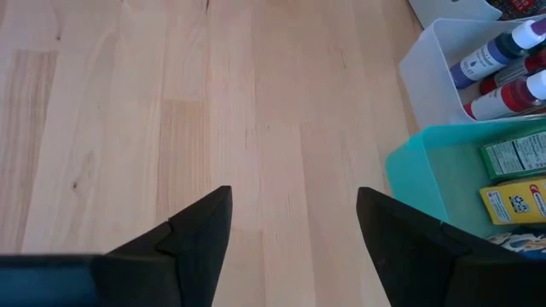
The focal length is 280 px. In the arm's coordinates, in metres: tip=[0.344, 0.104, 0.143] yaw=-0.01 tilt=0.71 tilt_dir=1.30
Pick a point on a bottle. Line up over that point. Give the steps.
Bottle: at (507, 47)
Going straight down, the gripper lands at: (245, 224)
Error right in the picture ≈ 0.280 m
Error up in the picture ≈ 0.193 m
Picture right, in the arm's axes = (cos(yaw), sin(yaw)) = (cos(-0.01), sin(-0.01)) = (1.000, -0.010)
Picture up, in the arm's axes = (-sin(yaw), cos(yaw)) = (0.010, 1.000)
Move = error right × picture right + error up × picture up = 0.280 × (1.000, -0.010) + 0.193 × (0.010, 1.000) = (0.282, 0.190) m
Goal = tip + move = (0.344, 0.104) + (0.282, 0.190) = (0.626, 0.294) m
Length of the move = √(0.282² + 0.190²) = 0.340 m
Lined up to begin with (within 0.02 m)? 0.340 ≥ 0.02, so no
